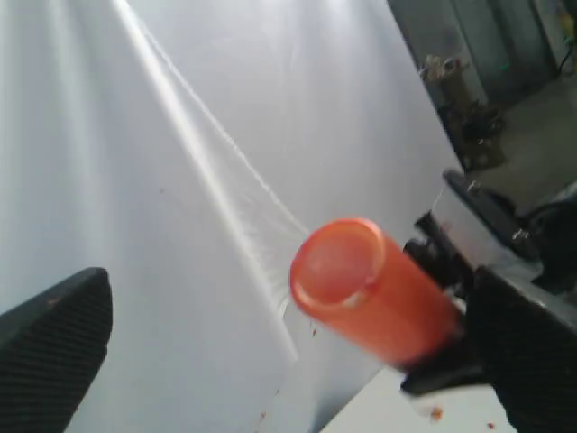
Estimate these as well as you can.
**Question:** Work out how far the spot at (248,19) is from the camera's viewpoint.
Options: 49.5 centimeters | 70.6 centimeters
**Answer:** 70.6 centimeters

**Question:** depth of the spot at (263,24)
Options: 140.4 centimeters | 37.1 centimeters | 72.1 centimeters
**Answer:** 72.1 centimeters

**Question:** Which of the two, the spot at (425,55) or the spot at (220,338), is further from the camera?
Options: the spot at (220,338) | the spot at (425,55)
**Answer:** the spot at (425,55)

**Question:** Of the two, the spot at (251,67) and the spot at (81,223), which is closest to the camera?
Options: the spot at (251,67) | the spot at (81,223)
**Answer:** the spot at (81,223)

**Question:** I want to know how far the spot at (44,200) is from the camera.
Options: 37.1 centimeters | 52.2 centimeters
**Answer:** 52.2 centimeters

